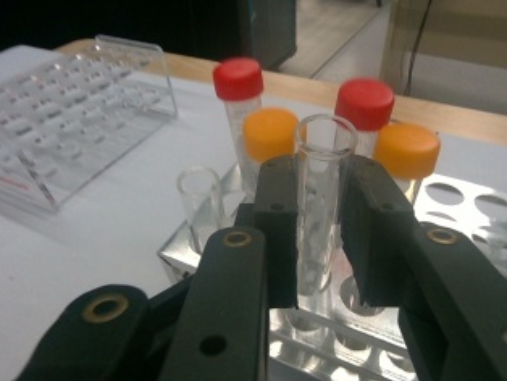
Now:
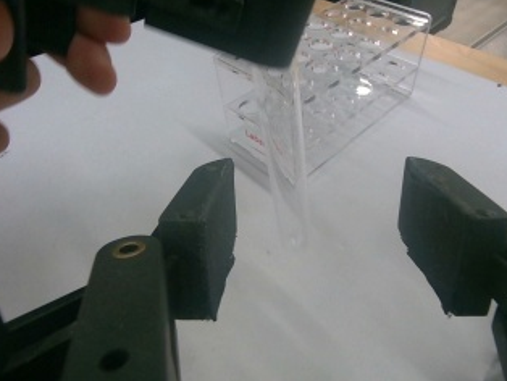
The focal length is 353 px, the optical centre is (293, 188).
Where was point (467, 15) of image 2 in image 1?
[312, 42]
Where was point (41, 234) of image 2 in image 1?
out of view
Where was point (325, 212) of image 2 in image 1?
[77, 229]
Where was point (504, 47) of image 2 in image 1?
[347, 65]
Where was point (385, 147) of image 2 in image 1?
[147, 162]
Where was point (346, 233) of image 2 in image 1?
[94, 242]
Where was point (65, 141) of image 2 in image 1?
out of view
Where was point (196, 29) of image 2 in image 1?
moved
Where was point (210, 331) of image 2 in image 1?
out of view
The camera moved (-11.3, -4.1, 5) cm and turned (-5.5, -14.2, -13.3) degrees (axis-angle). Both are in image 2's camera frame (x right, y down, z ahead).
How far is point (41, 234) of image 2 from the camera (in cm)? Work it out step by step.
Same point in image 1: out of view, so can't triangulate
Estimated depth ~ 22.7 cm
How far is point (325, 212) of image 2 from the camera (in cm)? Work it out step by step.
Same point in image 1: (77, 229)
Lens distortion: small
Without the rotation = (77, 229) rotated by (5.5, 14.2, 13.3) degrees = (183, 157)
Disparity in x = 183 - 325 = -142 px
Pixels from centre = 183 - 293 = -110 px
Depth = (focal length * move right - pixels from centre * move ahead) / disparity = (353 * (-11.3) - (-110) * 5) / (-142) = (-3988.9 - (-550)) / (-142) = -3438.9 / (-142) = 24.2 cm
